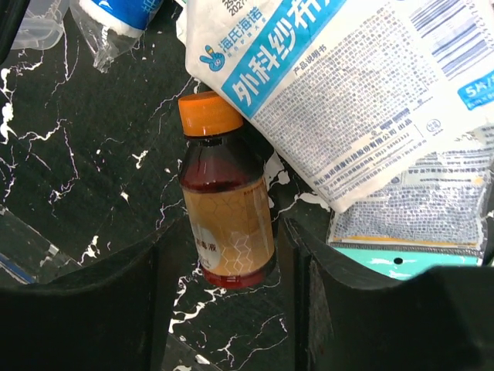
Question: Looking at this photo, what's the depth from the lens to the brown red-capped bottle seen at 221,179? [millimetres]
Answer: 136 mm

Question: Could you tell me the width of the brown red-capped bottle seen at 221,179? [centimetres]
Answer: 4 cm

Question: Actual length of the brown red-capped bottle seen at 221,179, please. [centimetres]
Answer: 10 cm

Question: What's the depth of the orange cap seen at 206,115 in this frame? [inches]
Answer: 5 in

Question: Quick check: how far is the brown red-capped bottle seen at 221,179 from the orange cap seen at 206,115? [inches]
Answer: 1 in

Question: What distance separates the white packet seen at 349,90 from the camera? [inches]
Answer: 4 in

